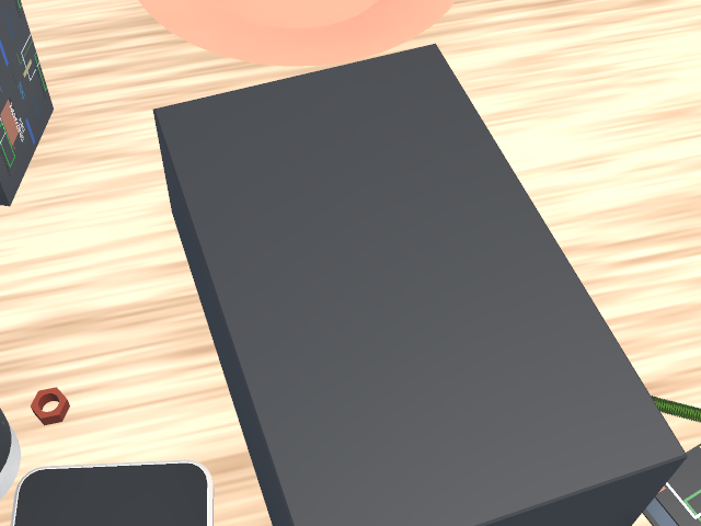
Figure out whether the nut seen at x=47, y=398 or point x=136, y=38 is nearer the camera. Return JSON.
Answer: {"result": "nut seen at x=47, y=398"}
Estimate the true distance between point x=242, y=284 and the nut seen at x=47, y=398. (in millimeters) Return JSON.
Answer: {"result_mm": 107}
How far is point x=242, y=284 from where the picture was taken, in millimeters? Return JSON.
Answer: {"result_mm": 335}
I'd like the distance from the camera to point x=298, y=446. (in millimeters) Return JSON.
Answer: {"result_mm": 299}
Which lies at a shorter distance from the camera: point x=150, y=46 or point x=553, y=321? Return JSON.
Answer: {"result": "point x=553, y=321"}
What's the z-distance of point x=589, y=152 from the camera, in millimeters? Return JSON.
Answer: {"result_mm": 474}
